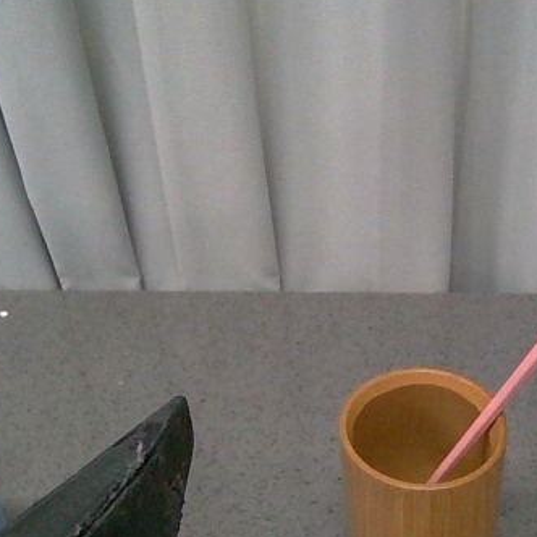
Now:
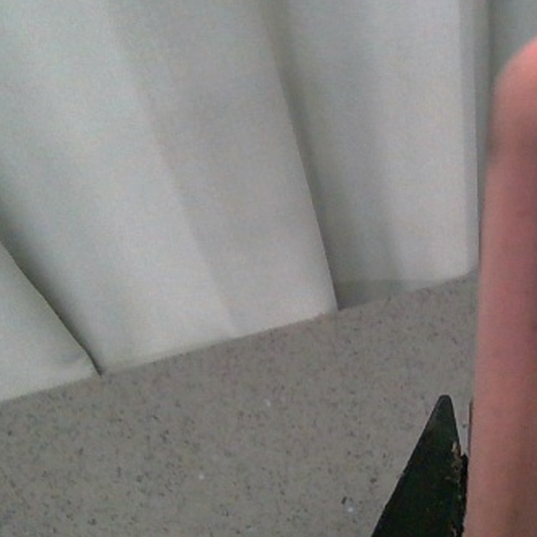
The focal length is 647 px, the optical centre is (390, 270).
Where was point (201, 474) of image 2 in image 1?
[338, 349]
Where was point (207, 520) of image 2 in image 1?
[336, 370]
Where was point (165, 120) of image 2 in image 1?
[388, 122]
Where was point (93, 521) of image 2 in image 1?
[265, 355]
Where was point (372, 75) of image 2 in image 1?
[510, 132]
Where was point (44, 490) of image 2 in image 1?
[238, 335]
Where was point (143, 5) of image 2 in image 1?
[399, 56]
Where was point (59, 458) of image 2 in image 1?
[250, 322]
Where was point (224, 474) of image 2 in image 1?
[352, 352]
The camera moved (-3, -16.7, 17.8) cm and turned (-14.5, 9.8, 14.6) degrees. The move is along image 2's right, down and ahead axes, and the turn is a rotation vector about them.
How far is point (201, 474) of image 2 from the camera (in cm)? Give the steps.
Match in image 1: (338, 349)
Lens distortion: small
Without the rotation = (338, 349) rotated by (14.5, -9.8, -14.6) degrees = (226, 211)
Shift in y = 211 - 474 = -263 px
Pixels from centre = 211 - 270 = -59 px
Depth = (focal length × move down - pixels from centre × move ahead) / shift = (647 × (-16.7) - (-59) × 17.8) / (-263) = (-10804.9 - (-1050.2)) / (-263) = -9754.7 / (-263) = 37.1 cm
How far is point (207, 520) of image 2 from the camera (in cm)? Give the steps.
Match in image 1: (336, 370)
Lens distortion: small
Without the rotation = (336, 370) rotated by (14.5, -9.8, -14.6) degrees = (230, 232)
Shift in y = 232 - 520 = -288 px
Pixels from centre = 232 - 270 = -38 px
Depth = (focal length × move down - pixels from centre × move ahead) / shift = (647 × (-16.7) - (-38) × 17.8) / (-288) = (-10804.9 - (-676.4)) / (-288) = -10128.5 / (-288) = 35.2 cm
